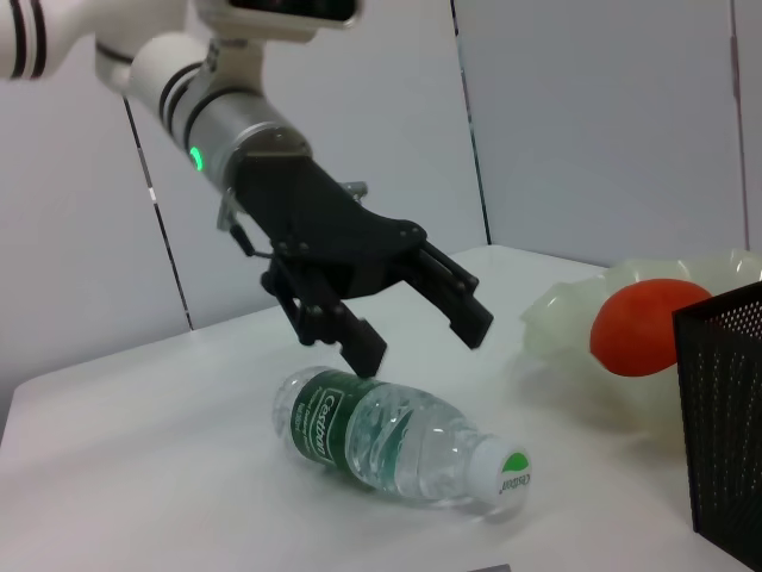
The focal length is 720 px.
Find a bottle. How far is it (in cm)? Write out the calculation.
Pixel: (393, 434)
Opposite edges: (386, 494), (418, 390)
Size in pixels = √((418 - 386)² + (494 - 390)²) = 109 px
True size ≈ 6.1 cm
Distance = focal length × true size / size in pixels = 720 × 6.1 / 109 = 40.3 cm
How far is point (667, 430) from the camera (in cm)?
42.7
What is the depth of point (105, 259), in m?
0.821
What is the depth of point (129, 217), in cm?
82.2
